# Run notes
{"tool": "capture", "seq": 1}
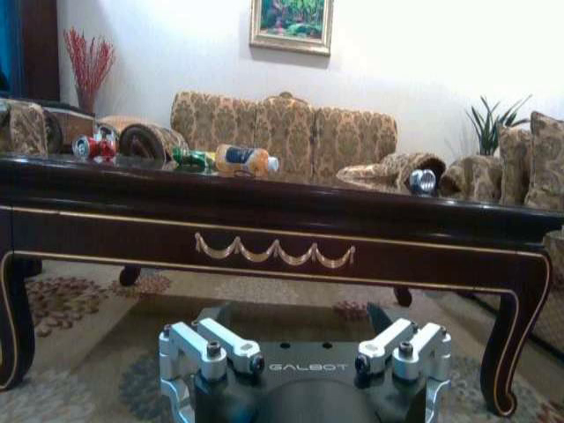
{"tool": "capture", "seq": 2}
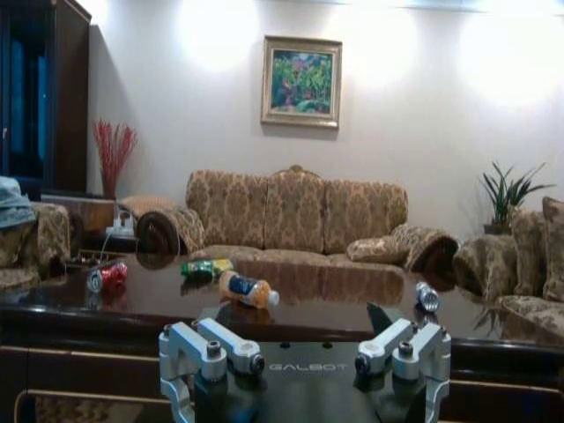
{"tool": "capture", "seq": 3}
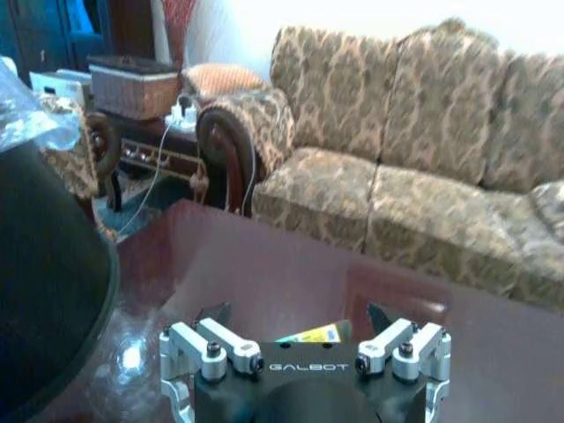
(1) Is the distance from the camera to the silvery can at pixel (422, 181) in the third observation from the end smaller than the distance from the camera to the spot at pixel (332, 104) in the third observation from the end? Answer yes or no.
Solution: Yes
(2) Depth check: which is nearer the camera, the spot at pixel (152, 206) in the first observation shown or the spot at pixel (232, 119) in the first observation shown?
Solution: The spot at pixel (152, 206) in the first observation shown
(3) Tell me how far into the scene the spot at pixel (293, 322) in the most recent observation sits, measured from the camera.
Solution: 61.2 cm
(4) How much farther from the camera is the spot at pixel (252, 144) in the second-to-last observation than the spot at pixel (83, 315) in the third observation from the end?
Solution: 172.0 cm
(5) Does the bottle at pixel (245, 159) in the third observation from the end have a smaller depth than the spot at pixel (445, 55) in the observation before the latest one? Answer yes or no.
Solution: Yes
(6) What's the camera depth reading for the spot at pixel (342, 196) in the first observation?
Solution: 78.0 cm
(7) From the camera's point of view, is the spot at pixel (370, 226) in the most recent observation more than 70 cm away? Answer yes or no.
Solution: Yes
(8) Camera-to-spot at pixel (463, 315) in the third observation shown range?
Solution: 67.4 cm
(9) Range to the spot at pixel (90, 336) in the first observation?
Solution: 109.5 cm
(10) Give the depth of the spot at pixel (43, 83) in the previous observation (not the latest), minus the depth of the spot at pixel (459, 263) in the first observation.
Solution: 170.1 cm
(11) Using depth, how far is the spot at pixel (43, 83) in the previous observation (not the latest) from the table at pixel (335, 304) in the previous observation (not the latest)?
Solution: 302.5 cm
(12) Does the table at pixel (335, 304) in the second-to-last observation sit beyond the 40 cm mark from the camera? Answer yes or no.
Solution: Yes
